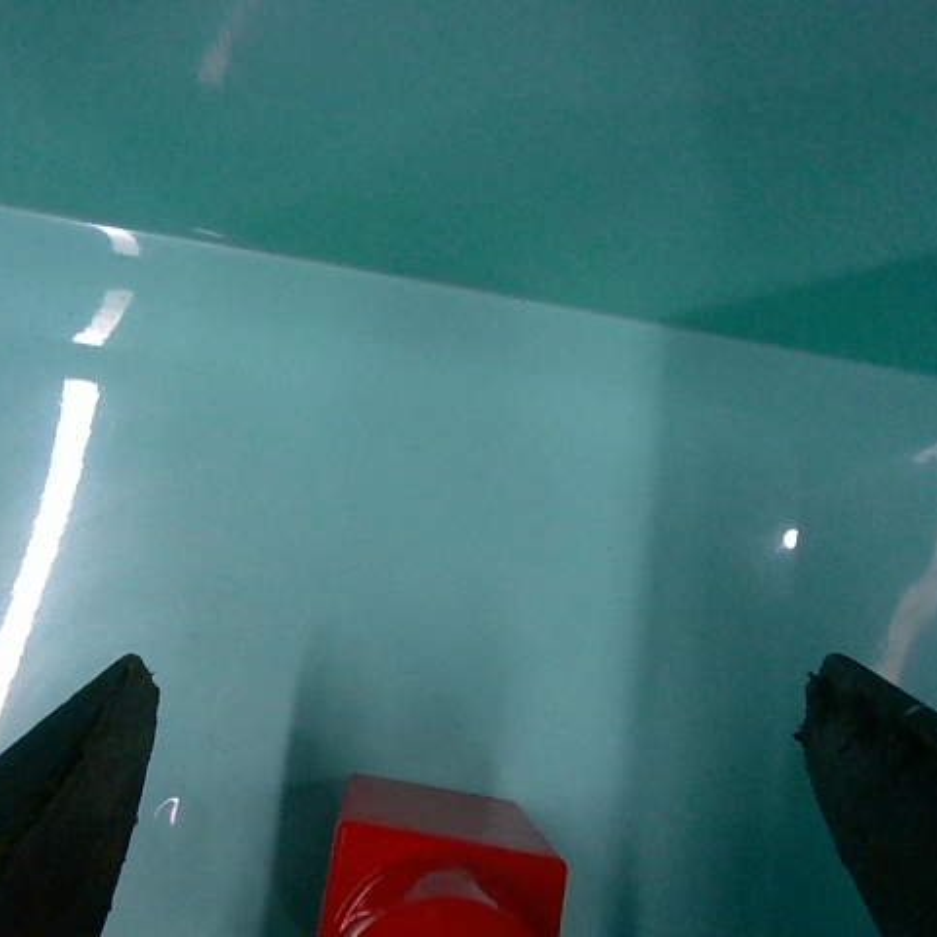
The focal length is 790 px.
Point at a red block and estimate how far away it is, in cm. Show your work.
Position in the image: (442, 859)
Endpoints: (330, 856), (559, 856)
Span in the image = 559 - 330 = 229 px
Real span ≈ 2.9 cm
Depth = focal length * real span / span in the image = 790 * 2.9 / 229 = 10.0 cm
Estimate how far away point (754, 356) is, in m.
0.15
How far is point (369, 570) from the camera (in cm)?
14.3
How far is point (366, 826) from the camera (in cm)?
10.0
